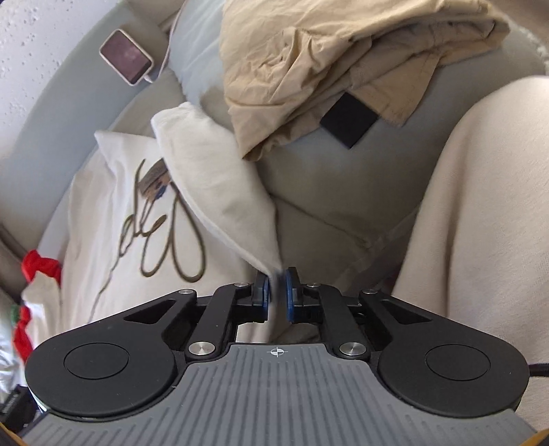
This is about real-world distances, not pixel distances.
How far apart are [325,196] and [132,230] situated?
16.5 cm

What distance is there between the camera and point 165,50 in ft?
1.53

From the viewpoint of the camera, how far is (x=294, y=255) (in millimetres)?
149

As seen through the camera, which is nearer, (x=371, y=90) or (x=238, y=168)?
(x=371, y=90)

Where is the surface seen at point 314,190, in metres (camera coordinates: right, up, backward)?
(0.021, 0.015, -0.155)

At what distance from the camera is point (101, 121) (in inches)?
19.85

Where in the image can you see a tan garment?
(326,58)

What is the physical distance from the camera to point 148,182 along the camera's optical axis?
0.22 m

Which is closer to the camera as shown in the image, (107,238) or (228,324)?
(228,324)

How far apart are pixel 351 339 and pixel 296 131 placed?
127 mm

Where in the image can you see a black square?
(348, 122)

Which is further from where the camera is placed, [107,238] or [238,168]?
[107,238]

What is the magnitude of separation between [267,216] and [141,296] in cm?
10.7

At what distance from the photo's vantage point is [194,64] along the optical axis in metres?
0.27

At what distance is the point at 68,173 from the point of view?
53.3 cm

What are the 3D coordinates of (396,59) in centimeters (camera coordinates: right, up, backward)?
(6.5, 8.7, -11.3)

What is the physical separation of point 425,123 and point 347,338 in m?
0.13

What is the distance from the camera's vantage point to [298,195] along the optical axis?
160 millimetres

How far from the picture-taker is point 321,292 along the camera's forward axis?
0.302ft
